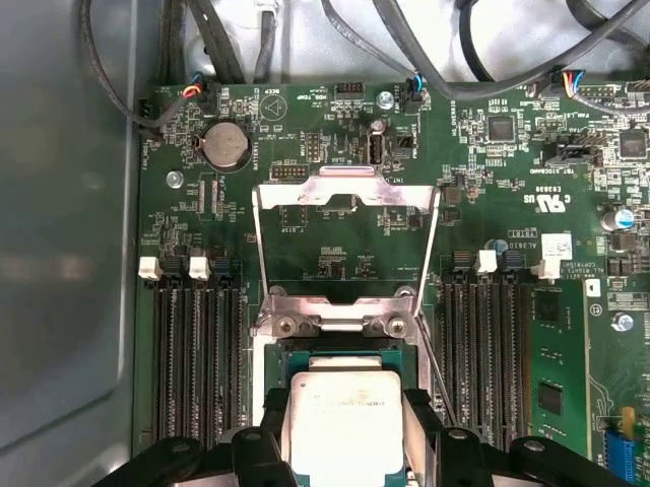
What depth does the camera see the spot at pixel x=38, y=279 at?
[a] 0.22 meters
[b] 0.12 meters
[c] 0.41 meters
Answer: b
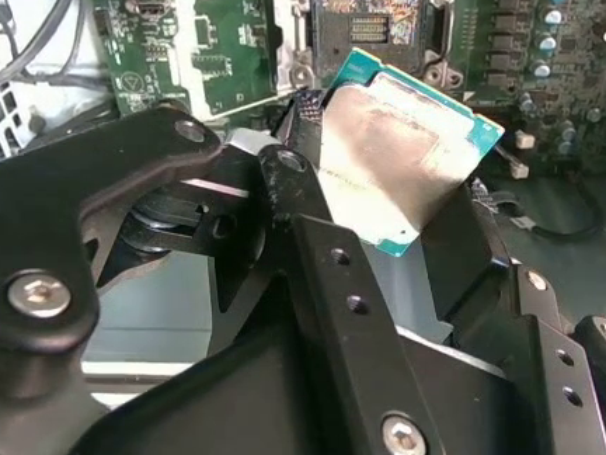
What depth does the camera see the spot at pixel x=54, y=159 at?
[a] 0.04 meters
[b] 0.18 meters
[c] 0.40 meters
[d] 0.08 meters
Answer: d
